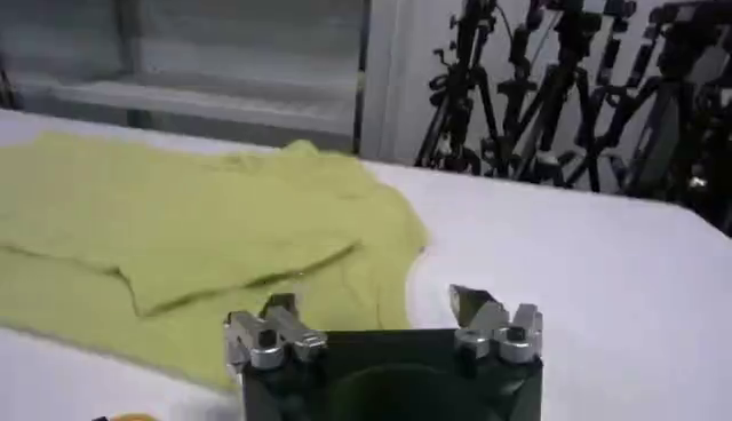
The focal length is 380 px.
Camera distance of the shirt at (196,230), in inches? Answer in a sentence. Answer: Relative to the camera, the shirt at (196,230) sits at a depth of 12.9 inches.
What's farther from the viewpoint: the spot at pixel (571,73) or the spot at pixel (256,54)? Answer in a sentence. Answer: Comparing the spot at pixel (571,73) with the spot at pixel (256,54), the object at greater depth is the spot at pixel (256,54).
Which is the more distant of the spot at pixel (463,141) and the spot at pixel (332,143)? Answer in a sentence. Answer: Between the spot at pixel (463,141) and the spot at pixel (332,143), the greater distance from the camera belongs to the spot at pixel (332,143).
